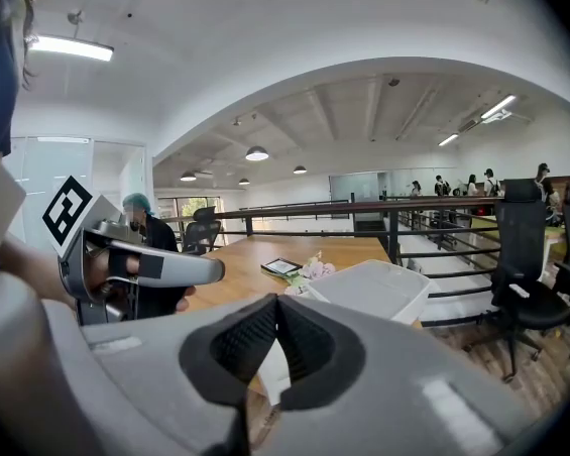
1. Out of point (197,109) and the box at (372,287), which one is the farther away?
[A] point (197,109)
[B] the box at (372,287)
A
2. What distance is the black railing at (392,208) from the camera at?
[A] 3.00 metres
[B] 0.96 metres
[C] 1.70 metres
B
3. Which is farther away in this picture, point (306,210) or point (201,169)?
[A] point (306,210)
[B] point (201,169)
B
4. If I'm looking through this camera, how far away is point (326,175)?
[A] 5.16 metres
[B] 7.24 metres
A
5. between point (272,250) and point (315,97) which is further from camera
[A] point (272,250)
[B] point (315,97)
B
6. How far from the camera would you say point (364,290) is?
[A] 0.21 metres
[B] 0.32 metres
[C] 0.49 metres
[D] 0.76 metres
B
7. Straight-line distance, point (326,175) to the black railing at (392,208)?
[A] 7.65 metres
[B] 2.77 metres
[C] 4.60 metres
C
